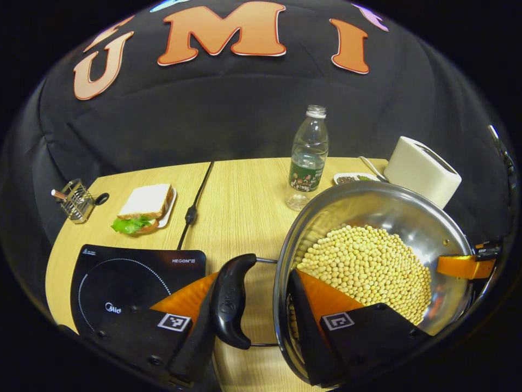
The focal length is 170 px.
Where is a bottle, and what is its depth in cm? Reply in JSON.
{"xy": [308, 158], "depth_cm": 27.3}
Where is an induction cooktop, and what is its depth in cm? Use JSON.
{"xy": [135, 283], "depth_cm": 17.3}
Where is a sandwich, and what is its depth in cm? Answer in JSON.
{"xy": [146, 207], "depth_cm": 29.9}
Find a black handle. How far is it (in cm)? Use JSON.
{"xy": [232, 301], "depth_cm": 9.3}
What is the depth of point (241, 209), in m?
0.36
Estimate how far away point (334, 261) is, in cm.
17.2
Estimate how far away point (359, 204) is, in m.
0.20
